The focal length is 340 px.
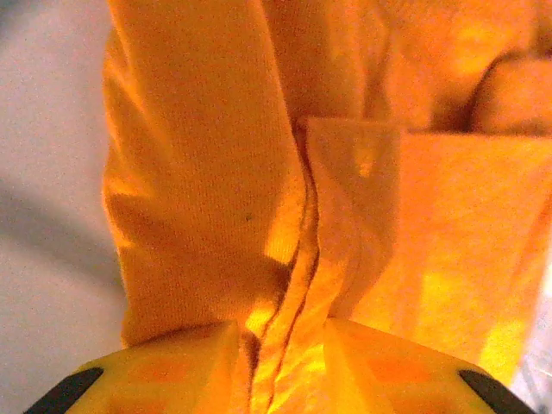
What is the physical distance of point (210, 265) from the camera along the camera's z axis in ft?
0.269

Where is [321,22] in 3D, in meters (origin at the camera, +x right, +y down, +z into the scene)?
(0.012, -0.049, 0.088)

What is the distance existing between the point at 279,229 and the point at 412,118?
6.9cm

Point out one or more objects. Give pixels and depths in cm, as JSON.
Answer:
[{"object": "orange t-shirt", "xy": [216, 190], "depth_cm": 7.8}]

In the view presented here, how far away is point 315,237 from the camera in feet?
0.306

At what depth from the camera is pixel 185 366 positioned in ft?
0.216

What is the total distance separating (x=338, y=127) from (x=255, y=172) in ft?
0.103

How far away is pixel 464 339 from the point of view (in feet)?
0.463

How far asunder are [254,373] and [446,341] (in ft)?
0.290

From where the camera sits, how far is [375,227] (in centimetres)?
10.8

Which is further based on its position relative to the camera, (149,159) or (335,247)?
(335,247)

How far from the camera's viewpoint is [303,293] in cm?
9.3

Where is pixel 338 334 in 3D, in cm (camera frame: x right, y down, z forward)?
(1.5, 2.9, 7.9)

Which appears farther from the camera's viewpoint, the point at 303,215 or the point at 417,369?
the point at 303,215

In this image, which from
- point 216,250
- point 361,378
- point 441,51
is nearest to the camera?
point 361,378

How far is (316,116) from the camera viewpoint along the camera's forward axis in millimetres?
96

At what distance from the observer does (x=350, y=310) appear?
0.108 meters
